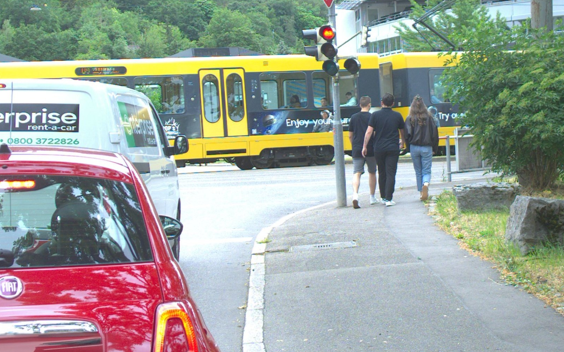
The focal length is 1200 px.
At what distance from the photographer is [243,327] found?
31.0 feet

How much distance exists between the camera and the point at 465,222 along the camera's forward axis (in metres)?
15.1

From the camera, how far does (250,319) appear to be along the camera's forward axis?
387 inches

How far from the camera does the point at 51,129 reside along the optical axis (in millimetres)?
8990

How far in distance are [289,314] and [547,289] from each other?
2179mm

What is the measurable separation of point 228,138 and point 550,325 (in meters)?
27.4

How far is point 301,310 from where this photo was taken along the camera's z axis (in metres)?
9.58

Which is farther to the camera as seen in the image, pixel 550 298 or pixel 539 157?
pixel 539 157

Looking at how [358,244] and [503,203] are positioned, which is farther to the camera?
[503,203]

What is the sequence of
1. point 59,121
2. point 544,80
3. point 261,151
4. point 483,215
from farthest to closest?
point 261,151, point 544,80, point 483,215, point 59,121

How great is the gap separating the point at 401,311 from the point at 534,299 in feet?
3.57

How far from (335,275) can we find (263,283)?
2.26 ft

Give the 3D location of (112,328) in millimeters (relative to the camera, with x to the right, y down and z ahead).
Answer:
(-586, 526, 4149)

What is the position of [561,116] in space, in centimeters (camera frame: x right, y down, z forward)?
(408, -86, 1768)

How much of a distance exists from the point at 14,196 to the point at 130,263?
27.1 inches

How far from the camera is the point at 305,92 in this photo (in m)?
36.6

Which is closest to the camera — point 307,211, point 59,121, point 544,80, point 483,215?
point 59,121

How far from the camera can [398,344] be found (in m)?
8.15

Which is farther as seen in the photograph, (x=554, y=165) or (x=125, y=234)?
(x=554, y=165)

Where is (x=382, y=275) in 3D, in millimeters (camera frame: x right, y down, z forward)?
(931, 922, 11205)

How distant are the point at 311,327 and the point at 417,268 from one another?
2.84m

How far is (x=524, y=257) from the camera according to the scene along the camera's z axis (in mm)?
11218

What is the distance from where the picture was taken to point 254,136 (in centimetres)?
3588
